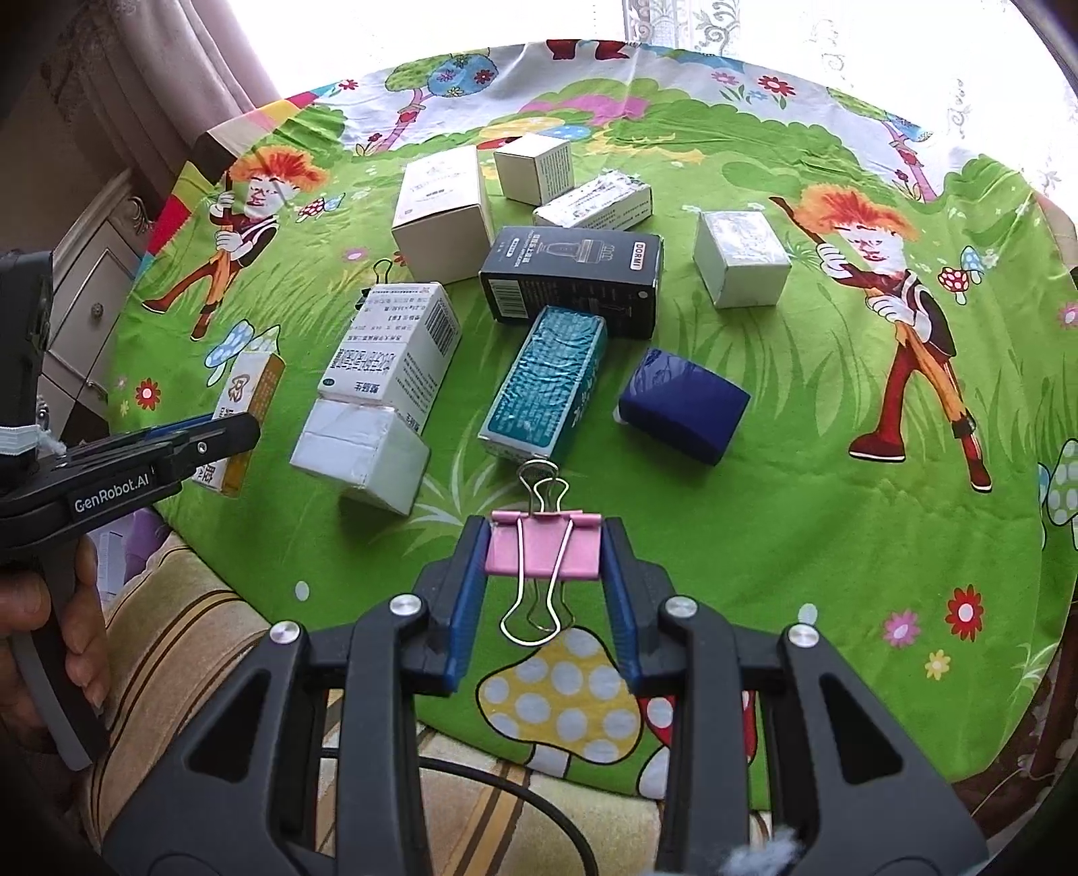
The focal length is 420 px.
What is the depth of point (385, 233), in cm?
28.6
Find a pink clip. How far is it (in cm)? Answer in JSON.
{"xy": [544, 527], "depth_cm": 11.3}
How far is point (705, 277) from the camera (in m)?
0.210
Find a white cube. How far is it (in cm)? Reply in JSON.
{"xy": [742, 263], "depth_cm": 17.7}
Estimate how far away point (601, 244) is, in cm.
18.2
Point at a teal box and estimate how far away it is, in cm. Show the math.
Pixel: (533, 418)
Endpoints: (510, 368), (586, 404)
Apparent span = sqrt((586 - 510)^2 + (404 - 368)^2) = 84 px
Real span: about 3.5 cm
Distance from the camera = focal length * real span / apparent span = 420 * 3.5 / 84 = 17.5 cm
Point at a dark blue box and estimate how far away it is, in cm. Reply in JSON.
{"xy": [672, 399], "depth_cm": 15.9}
